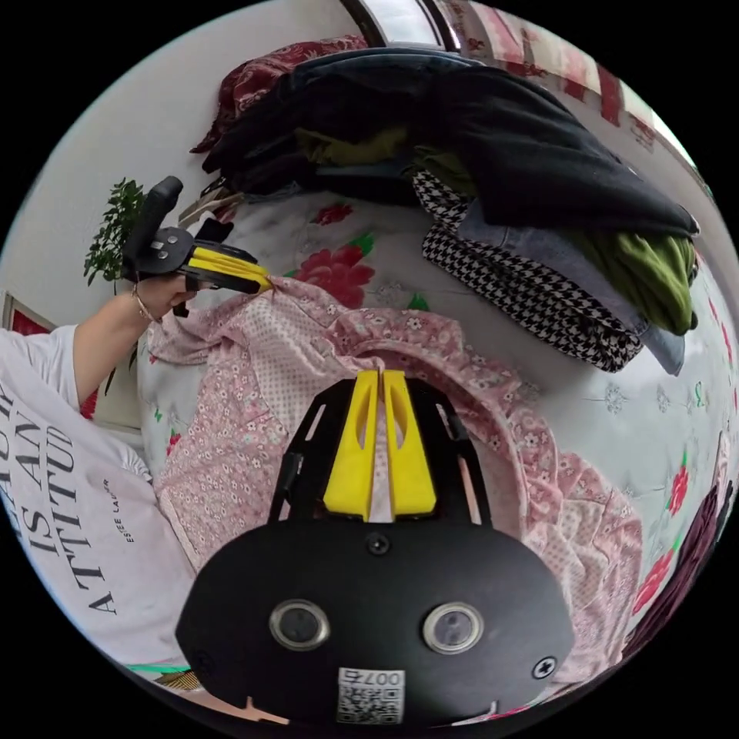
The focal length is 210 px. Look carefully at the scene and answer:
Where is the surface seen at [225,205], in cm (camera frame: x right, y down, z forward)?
(-45.5, -53.9, 46.2)

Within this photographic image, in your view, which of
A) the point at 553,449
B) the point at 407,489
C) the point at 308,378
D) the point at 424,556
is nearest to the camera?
the point at 424,556

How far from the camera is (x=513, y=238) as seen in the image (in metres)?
0.09

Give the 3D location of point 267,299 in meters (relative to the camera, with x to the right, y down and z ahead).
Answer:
(-0.115, -0.087, 0.219)

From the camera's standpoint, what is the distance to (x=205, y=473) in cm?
22.2

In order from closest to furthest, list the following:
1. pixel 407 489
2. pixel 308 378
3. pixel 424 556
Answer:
1. pixel 424 556
2. pixel 407 489
3. pixel 308 378

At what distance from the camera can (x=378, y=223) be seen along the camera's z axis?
256 mm

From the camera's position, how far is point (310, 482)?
0.214 feet

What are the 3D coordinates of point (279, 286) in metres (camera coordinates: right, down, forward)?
(-0.099, -0.099, 0.215)

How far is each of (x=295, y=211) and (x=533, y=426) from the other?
0.49 meters

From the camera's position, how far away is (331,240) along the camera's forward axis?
27.0cm

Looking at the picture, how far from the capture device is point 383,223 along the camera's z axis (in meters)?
0.25

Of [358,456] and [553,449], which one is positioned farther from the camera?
[553,449]

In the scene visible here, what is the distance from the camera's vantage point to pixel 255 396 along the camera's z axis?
22.5 centimetres

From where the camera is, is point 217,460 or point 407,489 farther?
point 217,460

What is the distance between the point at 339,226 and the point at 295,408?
265 mm

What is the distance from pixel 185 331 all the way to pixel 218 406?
17.4cm

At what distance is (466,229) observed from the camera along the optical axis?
106 millimetres

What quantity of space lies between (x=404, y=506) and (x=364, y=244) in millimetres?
284

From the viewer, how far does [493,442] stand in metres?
0.14

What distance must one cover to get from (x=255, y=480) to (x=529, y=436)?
0.27m

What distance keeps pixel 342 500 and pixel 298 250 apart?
33.5 cm

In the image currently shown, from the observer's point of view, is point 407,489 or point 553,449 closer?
point 407,489
